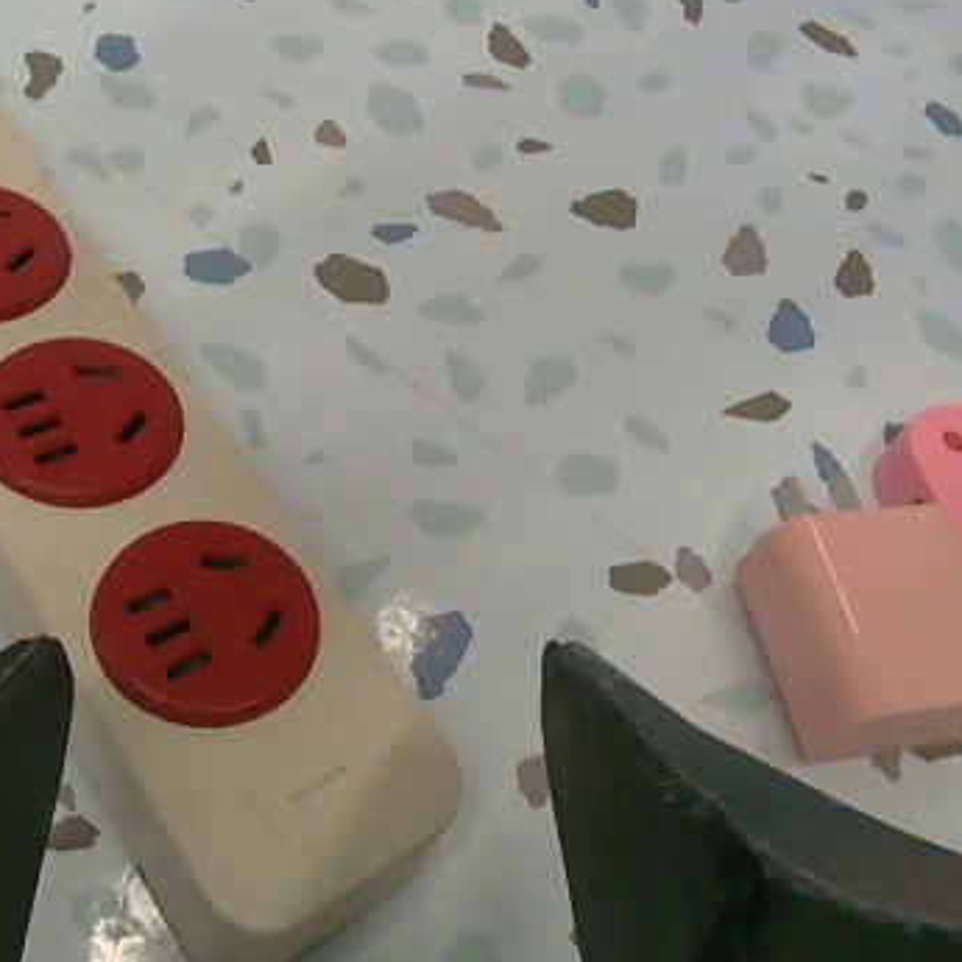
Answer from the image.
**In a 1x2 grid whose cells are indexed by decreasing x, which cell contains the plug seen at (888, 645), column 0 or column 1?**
Column 0

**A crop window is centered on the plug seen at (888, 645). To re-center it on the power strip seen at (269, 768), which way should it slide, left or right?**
Left

